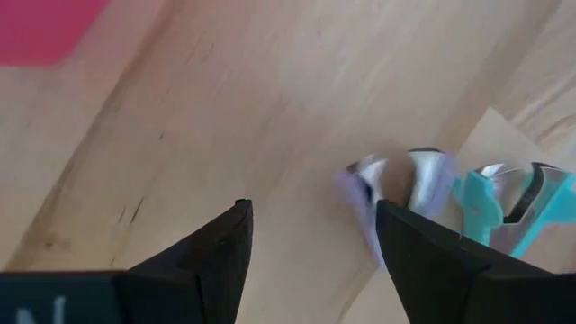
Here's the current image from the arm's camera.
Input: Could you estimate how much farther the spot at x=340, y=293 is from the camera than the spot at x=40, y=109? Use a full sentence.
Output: The front-to-back separation from the spot at x=40, y=109 back to the spot at x=340, y=293 is 1.2 inches.
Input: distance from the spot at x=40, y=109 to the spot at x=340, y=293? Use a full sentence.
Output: Between the spot at x=40, y=109 and the spot at x=340, y=293, the distance is 5.1 inches.
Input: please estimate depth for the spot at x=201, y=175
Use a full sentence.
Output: The spot at x=201, y=175 is at a depth of 4.2 inches.
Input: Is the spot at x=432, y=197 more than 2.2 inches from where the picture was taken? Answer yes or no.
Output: yes
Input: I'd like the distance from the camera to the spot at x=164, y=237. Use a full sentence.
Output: The depth of the spot at x=164, y=237 is 4.2 inches.
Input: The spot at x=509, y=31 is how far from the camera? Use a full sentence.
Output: Looking through the camera, the spot at x=509, y=31 is about 4.6 inches away.
